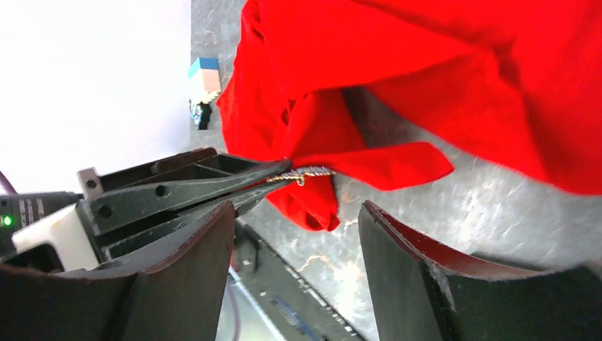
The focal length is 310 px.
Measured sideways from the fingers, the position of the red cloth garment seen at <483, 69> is 12 cm to the right.
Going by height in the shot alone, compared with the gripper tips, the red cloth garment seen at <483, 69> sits higher.
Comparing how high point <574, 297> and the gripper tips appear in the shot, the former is lower.
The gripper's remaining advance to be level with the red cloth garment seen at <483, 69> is 9 cm.
